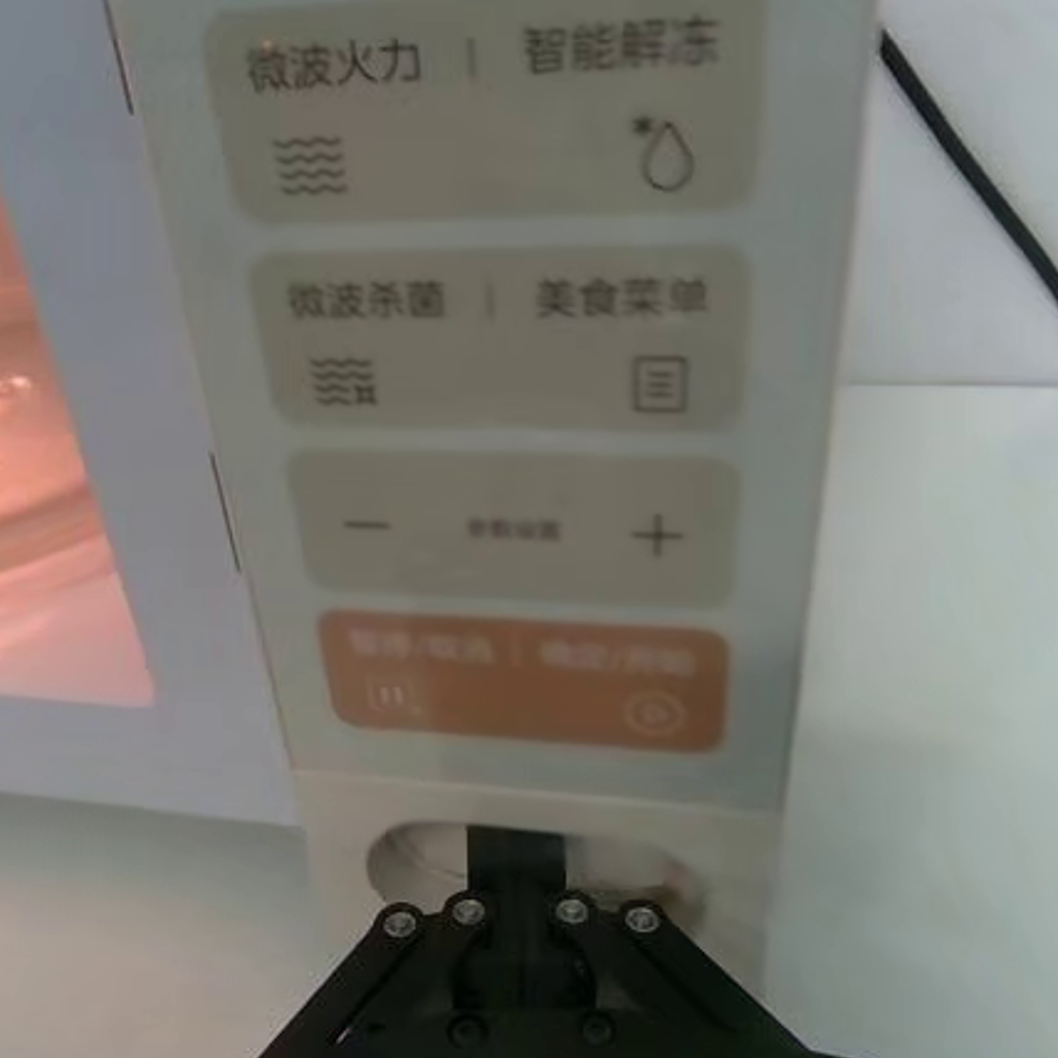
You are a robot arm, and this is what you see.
The object referred to as the button @ (441, 525) is roughly 5.8 centimeters long.
